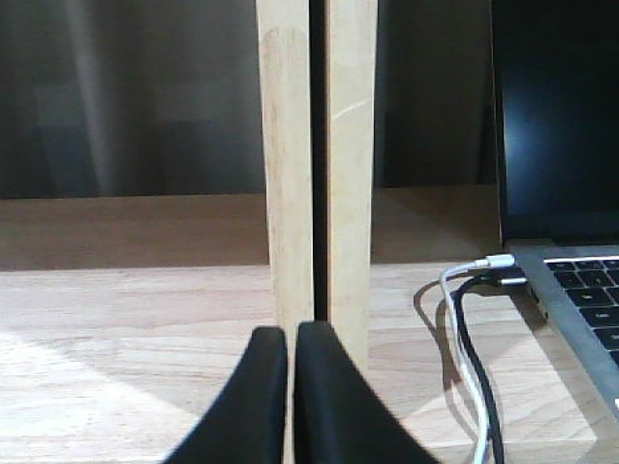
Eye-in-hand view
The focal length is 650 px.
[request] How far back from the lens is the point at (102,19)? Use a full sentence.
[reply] Seen from the camera, the point at (102,19) lies at a depth of 59.6cm.
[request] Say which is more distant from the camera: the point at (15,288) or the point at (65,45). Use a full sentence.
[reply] Between the point at (15,288) and the point at (65,45), the object deeper in the scene is the point at (65,45).
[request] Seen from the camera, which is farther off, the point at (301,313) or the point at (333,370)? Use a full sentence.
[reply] Looking at the point at (301,313) and the point at (333,370), the one further back is the point at (301,313).
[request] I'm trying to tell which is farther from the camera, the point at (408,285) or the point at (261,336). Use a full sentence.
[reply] Seen from the camera, of the point at (408,285) and the point at (261,336) the further one is the point at (408,285).
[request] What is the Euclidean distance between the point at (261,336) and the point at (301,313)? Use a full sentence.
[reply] A straight line from the point at (261,336) to the point at (301,313) would be 17.1cm long.
